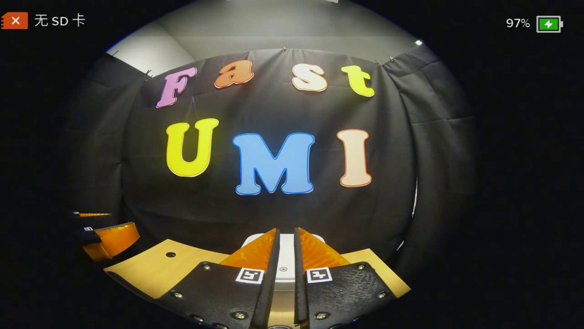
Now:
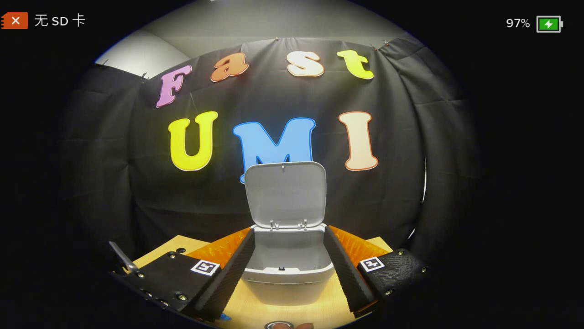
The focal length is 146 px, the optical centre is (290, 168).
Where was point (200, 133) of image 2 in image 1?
[198, 139]
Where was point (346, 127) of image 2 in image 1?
[344, 144]
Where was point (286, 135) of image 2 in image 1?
[285, 149]
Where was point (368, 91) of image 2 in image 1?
[368, 108]
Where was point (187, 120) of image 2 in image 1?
[186, 125]
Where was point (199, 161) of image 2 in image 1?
[196, 167]
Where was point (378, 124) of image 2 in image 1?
[374, 142]
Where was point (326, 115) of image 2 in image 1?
[325, 131]
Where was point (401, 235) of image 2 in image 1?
[390, 247]
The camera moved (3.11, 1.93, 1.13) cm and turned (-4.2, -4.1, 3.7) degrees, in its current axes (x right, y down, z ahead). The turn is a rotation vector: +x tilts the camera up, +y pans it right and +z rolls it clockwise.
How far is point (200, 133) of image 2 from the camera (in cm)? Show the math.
Same point in image 1: (198, 139)
Lens distortion: too large to triangulate
Depth by eye: about 56.1 cm
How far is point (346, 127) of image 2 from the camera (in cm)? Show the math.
Same point in image 1: (344, 144)
Lens distortion: too large to triangulate
Depth by eye: about 58.9 cm
